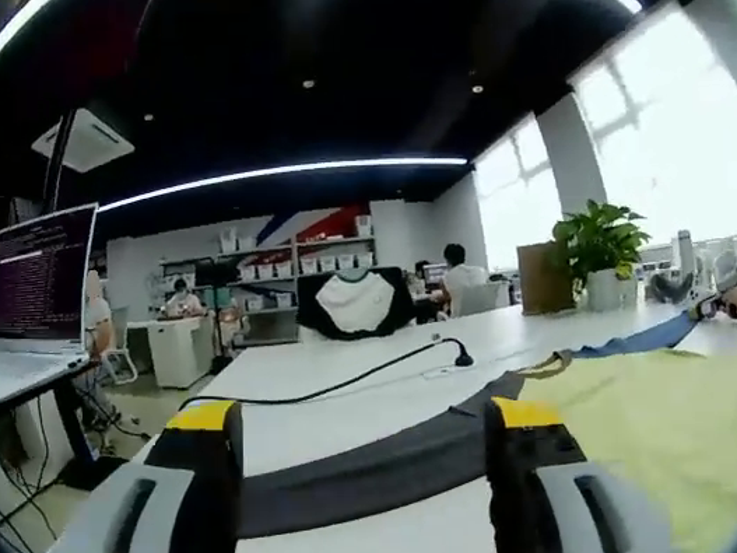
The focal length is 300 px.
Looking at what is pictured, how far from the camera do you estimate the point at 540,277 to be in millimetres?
937

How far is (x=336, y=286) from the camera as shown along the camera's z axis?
3.996 feet

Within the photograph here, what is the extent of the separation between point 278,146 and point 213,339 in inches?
108.30

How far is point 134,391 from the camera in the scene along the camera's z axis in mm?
2409

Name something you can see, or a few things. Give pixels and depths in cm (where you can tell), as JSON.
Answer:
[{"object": "laptop", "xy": [35, 284]}, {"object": "blue sleeve", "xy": [637, 336]}, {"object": "white table", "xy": [364, 550]}, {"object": "dark grey sleeve", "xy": [369, 466], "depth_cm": 25.0}, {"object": "black cable", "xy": [330, 391]}]

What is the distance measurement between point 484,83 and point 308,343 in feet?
9.41

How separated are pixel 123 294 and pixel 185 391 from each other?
3.86 meters

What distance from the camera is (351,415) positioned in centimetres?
38.7

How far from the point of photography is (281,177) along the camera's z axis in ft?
13.95

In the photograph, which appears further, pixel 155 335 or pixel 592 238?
pixel 155 335

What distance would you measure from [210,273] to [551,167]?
14.120 ft

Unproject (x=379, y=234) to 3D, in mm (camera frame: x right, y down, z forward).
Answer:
(210, -784, 5467)

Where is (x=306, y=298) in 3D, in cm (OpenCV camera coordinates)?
(-24.5, 8.9, 115.5)

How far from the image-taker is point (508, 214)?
3671 mm

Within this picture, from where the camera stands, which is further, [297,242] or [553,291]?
[297,242]

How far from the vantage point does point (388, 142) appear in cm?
356.0

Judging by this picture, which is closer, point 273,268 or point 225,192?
point 225,192

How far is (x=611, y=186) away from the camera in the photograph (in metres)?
1.89
